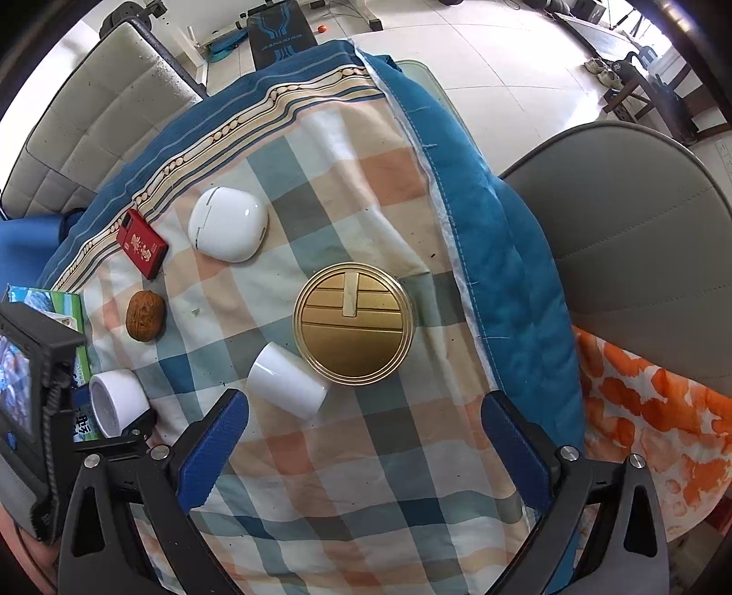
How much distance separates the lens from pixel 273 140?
15.9cm

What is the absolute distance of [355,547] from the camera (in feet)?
0.559

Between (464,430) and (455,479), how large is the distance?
40 mm

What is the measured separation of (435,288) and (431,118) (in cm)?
10.9

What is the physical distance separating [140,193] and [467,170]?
27.1 cm

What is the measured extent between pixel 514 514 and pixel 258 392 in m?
0.215

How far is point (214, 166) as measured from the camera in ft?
0.550

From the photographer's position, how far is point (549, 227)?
0.173m

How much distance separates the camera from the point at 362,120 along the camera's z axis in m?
0.148

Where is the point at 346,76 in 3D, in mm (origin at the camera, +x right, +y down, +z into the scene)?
(-14, -165, 146)

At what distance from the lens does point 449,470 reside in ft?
0.529

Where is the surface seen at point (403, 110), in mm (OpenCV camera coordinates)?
(24, -127, 144)

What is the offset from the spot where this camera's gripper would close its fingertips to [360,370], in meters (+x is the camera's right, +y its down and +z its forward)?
(-0.004, -0.004, 0.021)

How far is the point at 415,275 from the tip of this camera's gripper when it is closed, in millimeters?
68

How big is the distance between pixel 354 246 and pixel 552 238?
0.495 ft

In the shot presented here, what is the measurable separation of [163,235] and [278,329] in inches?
5.29

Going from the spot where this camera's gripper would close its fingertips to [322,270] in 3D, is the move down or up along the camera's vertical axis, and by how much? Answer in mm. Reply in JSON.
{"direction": "up", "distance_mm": 58}

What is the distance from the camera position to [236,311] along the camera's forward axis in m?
0.176

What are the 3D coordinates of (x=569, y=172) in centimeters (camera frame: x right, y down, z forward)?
(14.7, -10.0, 14.4)

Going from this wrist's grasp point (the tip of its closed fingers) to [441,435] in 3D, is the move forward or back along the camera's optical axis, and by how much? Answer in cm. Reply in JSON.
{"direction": "forward", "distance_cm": 3.4}

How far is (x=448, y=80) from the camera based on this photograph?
2.905ft

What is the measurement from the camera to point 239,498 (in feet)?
0.598
